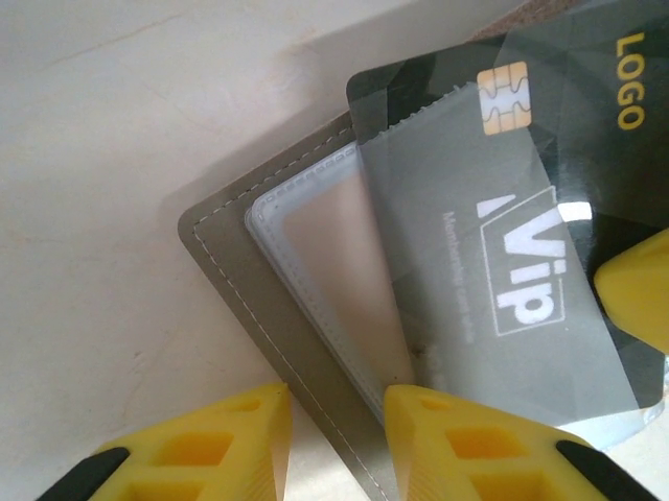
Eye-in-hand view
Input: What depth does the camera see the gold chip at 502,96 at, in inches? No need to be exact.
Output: 3
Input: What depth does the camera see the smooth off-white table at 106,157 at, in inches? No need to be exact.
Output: 3
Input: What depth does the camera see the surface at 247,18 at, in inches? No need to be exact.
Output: 3
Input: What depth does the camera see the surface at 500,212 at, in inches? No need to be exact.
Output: 3
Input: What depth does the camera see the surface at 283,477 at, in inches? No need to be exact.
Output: 3
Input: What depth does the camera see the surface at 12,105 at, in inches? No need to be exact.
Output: 3
